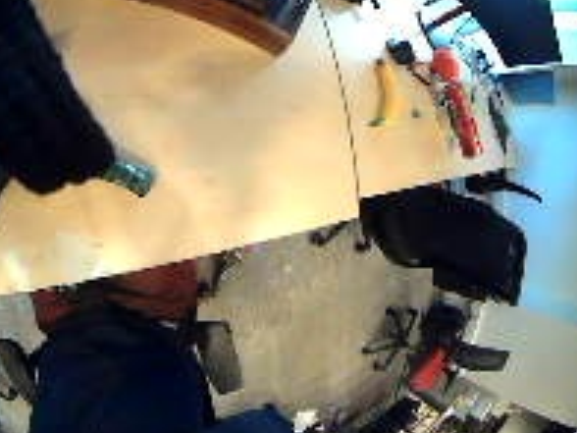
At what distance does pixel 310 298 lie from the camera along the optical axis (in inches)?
48.06

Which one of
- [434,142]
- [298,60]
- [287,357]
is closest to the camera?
[298,60]

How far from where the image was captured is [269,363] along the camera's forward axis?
1157 millimetres

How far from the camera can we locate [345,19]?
32.8cm

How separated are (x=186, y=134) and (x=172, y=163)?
4.0 cm

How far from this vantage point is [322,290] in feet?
4.098

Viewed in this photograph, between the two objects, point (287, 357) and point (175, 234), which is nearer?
point (175, 234)

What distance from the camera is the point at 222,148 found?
0.862ft

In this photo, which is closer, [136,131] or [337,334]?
[136,131]

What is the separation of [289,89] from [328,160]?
0.116 m

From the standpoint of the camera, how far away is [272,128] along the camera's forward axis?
28.8cm

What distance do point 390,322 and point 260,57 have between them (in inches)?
72.11

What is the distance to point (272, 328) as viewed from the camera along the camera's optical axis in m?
1.138

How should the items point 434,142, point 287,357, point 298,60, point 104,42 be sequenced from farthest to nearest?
point 287,357 > point 434,142 > point 298,60 > point 104,42

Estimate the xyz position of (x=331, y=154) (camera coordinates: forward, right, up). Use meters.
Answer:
(0.333, 0.065, 0.091)

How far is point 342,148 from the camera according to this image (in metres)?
0.341

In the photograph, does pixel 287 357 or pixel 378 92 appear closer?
pixel 378 92

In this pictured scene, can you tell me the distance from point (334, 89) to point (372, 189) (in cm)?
17.4

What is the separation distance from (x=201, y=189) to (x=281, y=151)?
0.116 meters

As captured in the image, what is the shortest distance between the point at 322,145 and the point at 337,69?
0.452ft

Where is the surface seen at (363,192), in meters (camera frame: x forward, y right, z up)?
(0.369, 0.124, 0.037)

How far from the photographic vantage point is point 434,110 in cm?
46.0

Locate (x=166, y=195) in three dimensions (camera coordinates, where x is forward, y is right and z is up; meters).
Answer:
(0.240, -0.142, 0.023)
